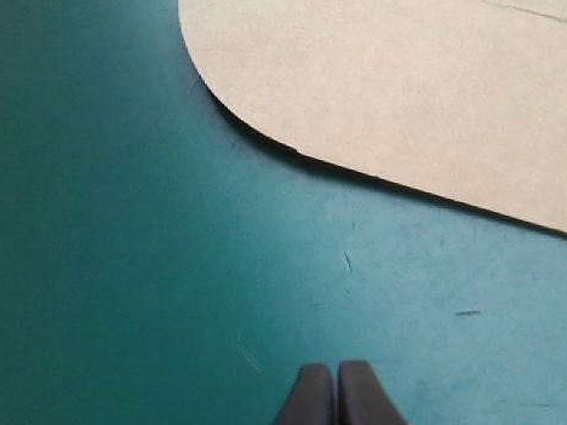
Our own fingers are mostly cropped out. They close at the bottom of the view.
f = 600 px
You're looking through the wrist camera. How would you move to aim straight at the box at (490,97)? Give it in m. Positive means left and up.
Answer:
-0.068, 0.042
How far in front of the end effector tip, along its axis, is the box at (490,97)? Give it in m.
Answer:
0.160
